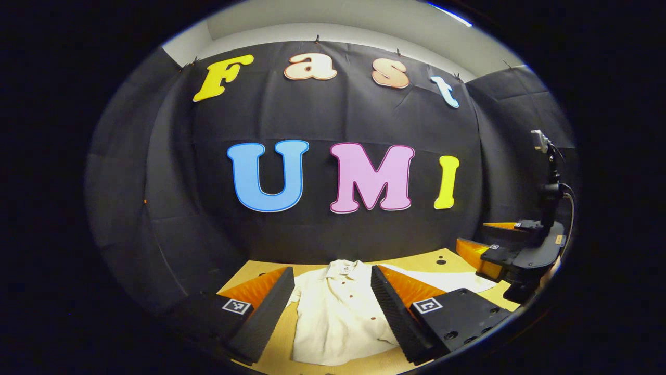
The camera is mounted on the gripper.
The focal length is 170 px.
**Check: the wooden table at (249,271) nearer than 0.43 m to camera? True or false? Don't guess: give "none" if it isn't shown.**
false

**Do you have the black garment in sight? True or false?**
false

**Compared with the cream button-front shirt, is pixel (301,110) closer to the camera? True or false? Don't guess: give "none" if it isn't shown.**
false

**Need depth of pixel (392,189) from the camera. Use metres. Leave out the unit.**
0.655

**Quick one: depth of pixel (201,179), in metres? Leave out the unit.**
0.580

